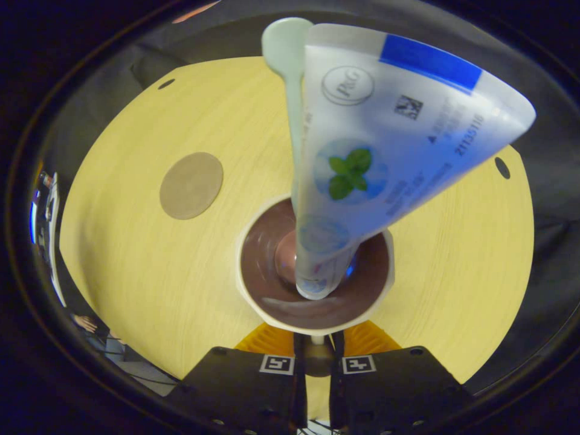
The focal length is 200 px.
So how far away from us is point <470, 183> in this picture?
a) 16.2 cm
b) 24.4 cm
b

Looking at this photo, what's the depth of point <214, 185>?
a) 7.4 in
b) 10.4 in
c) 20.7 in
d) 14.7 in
b

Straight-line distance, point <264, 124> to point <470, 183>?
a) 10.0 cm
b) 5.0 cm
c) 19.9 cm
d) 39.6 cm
d

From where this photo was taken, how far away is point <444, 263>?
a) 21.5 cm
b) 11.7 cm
a

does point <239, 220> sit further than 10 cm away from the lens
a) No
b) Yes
b

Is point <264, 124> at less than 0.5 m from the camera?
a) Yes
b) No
a

